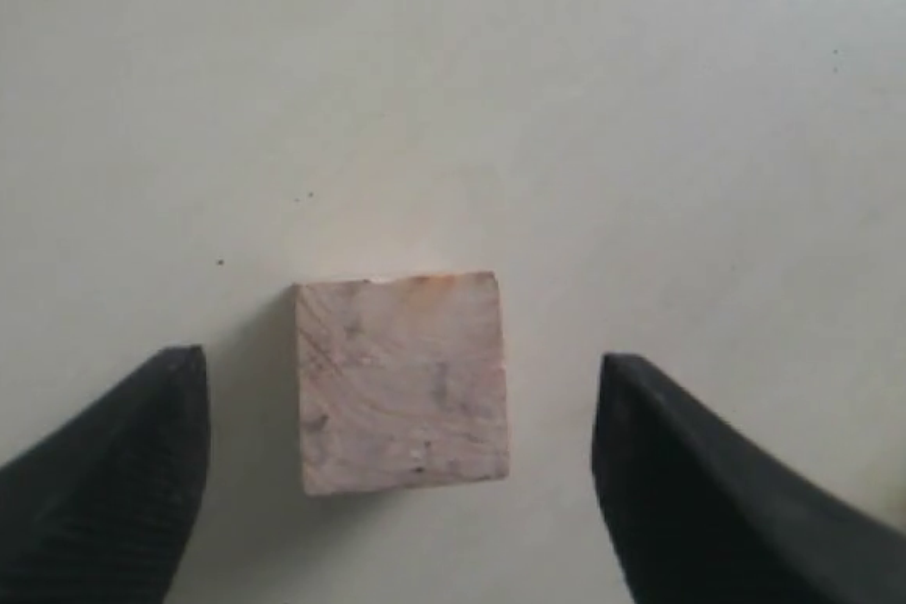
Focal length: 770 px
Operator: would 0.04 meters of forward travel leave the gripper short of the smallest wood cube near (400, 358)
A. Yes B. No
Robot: B. No
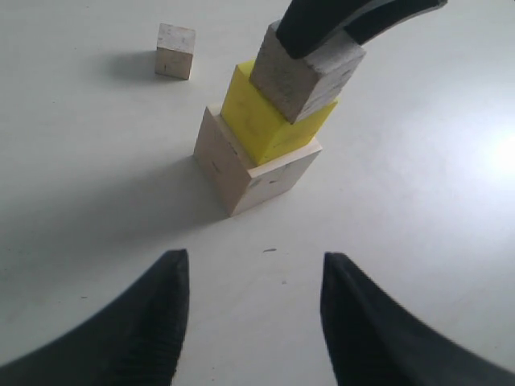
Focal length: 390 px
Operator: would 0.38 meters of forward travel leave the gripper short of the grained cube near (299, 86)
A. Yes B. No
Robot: B. No
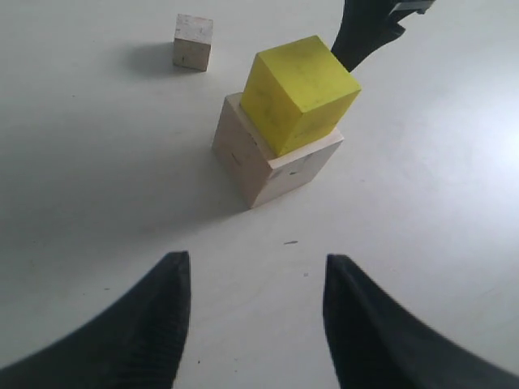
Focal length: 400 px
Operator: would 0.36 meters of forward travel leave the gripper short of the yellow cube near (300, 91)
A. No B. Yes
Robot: A. No
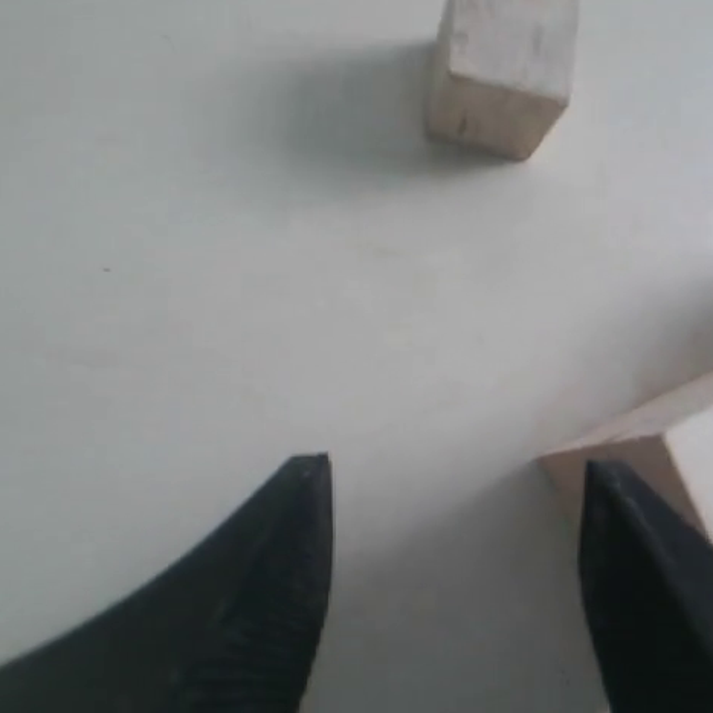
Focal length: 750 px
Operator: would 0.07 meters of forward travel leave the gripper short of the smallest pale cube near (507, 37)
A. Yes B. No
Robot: A. Yes
